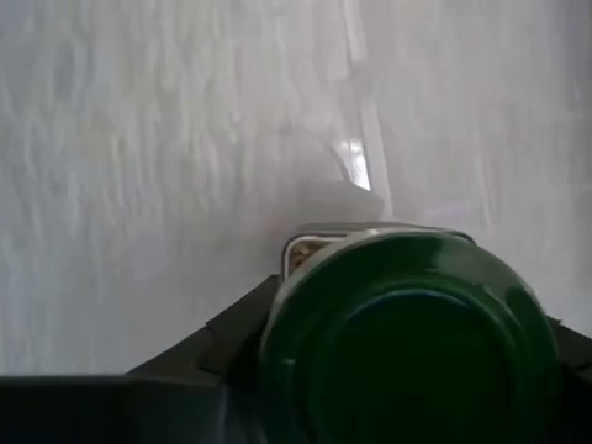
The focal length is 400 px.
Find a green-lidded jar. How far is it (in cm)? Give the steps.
Pixel: (410, 350)
Endpoints: (264, 336), (550, 334)
Size in pixels = √((550 − 264)² + (336 − 334)²) = 286 px
True size ≈ 4.5 cm
Depth = focal length × true size / size in pixels = 400 × 4.5 / 286 = 6.3 cm
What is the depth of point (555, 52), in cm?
17.0
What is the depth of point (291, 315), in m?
0.064
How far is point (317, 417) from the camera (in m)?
0.062
